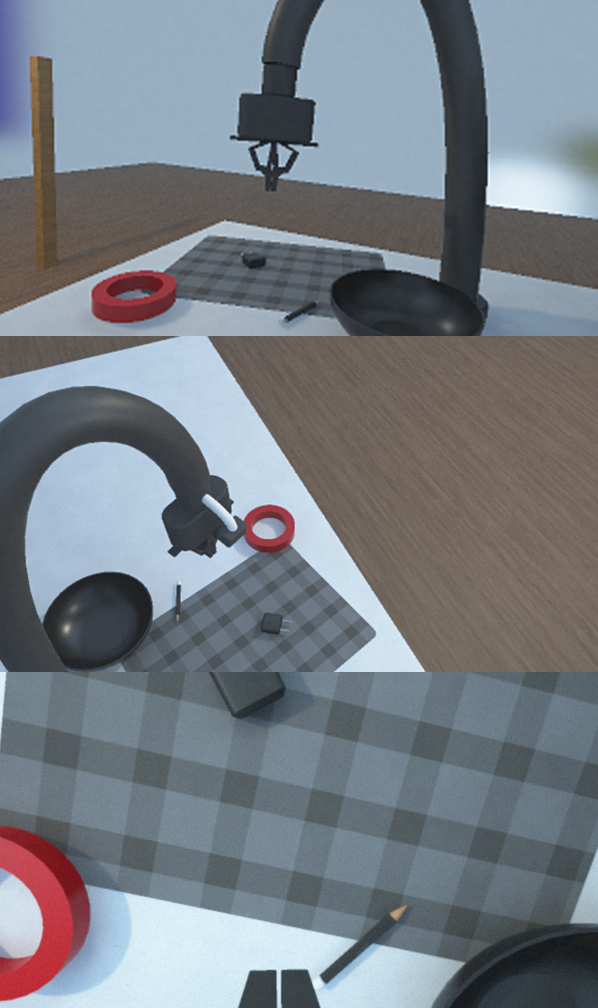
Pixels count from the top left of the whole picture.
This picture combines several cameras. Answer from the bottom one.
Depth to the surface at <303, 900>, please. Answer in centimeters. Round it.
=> 29 centimeters
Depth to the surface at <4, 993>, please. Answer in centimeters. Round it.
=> 27 centimeters
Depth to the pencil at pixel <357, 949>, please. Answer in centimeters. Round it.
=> 29 centimeters
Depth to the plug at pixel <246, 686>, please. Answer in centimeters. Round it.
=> 24 centimeters
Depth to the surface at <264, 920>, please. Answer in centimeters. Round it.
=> 29 centimeters
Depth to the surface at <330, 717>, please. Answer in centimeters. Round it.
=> 27 centimeters
